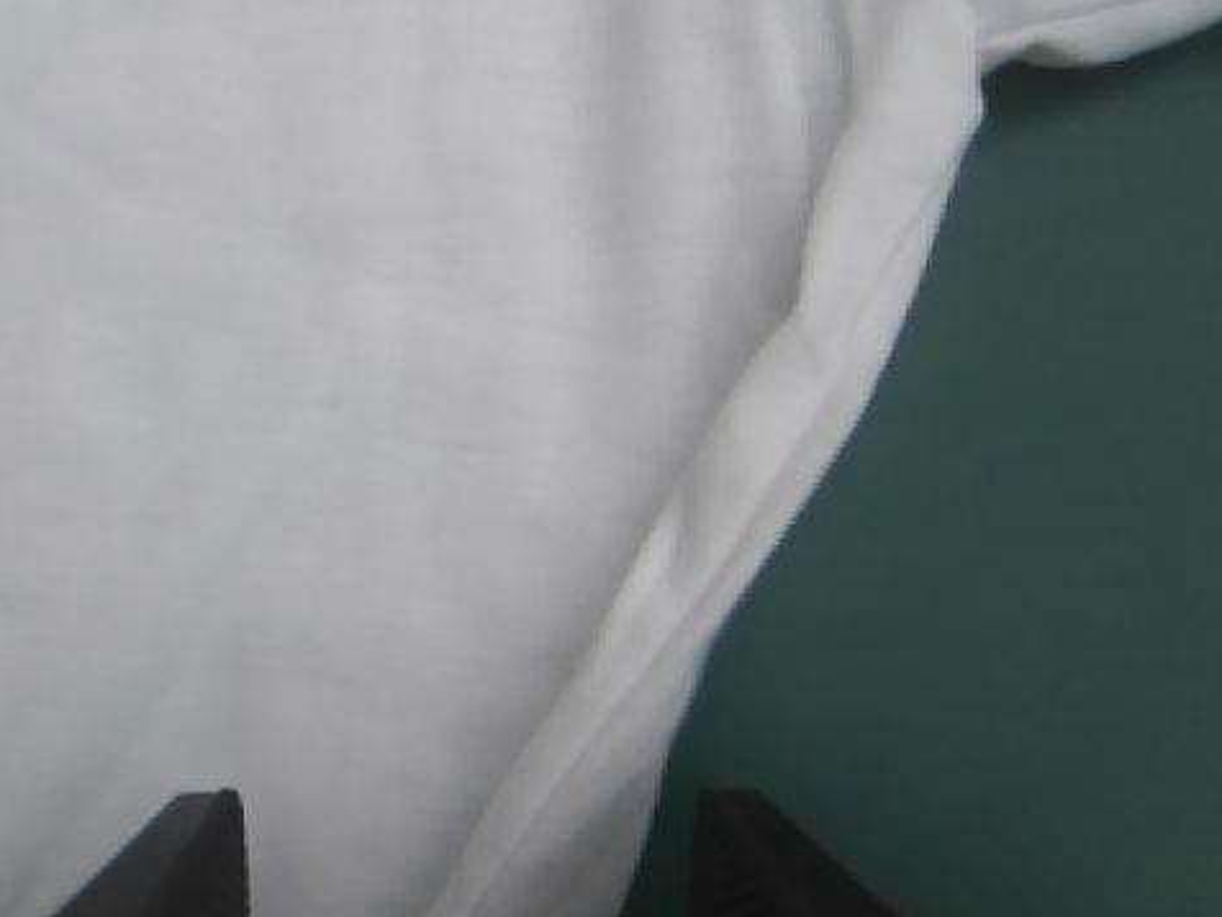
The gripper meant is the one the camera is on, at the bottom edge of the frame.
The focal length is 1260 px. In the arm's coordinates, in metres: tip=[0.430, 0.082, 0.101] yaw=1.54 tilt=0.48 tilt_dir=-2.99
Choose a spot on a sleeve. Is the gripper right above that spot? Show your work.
Sleeve: at (1048, 29)
Where the gripper would land: (472, 853)
Error right in the image ≈ 0.067 m
Error up in the image ≈ 0.099 m
Image right, in the arm's axes = (cos(yaw), sin(yaw)) = (cos(1.54), sin(1.54)) = (0.031, 1.000)
Image up, in the arm's axes = (-sin(yaw), cos(yaw)) = (-1.000, 0.031)
Move = error right × image right + error up × image up = 0.067 × (0.031, 1.000) + 0.099 × (-1.000, 0.031) = (-0.097, 0.070) m
Goal = tip + move = (0.430, 0.082) + (-0.097, 0.070) = (0.333, 0.152) m
Length of the move = √((-0.097)² + 0.070²) = 0.120 m
Lined up (within 0.02 m)? 0.120 ≥ 0.02, so no
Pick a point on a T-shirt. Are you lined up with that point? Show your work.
T-shirt: at (301, 401)
Where the gripper would land: (472, 853)
Error right in the image ≈ -0.022 m
Error up in the image ≈ 0.053 m
Image right, in the arm's axes = (cos(yaw), sin(yaw)) = (cos(1.54), sin(1.54)) = (0.031, 1.000)
Image up, in the arm's axes = (-sin(yaw), cos(yaw)) = (-1.000, 0.031)
Move = error right × image right + error up × image up = -0.022 × (0.031, 1.000) + 0.053 × (-1.000, 0.031) = (-0.054, -0.020) m
Goal = tip + move = (0.430, 0.082) + (-0.054, -0.020) = (0.376, 0.062) m
Length of the move = √((-0.054)² + (-0.020)²) = 0.058 m
Lined up (within 0.02 m)? 0.058 ≥ 0.02, so no
